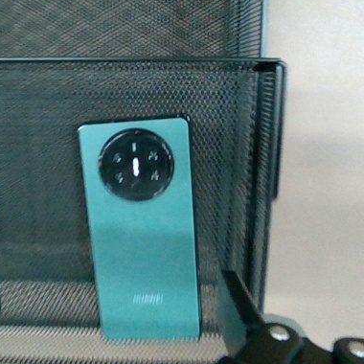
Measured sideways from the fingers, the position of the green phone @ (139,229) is 13mm to the right.
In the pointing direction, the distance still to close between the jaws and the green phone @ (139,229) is 79mm.
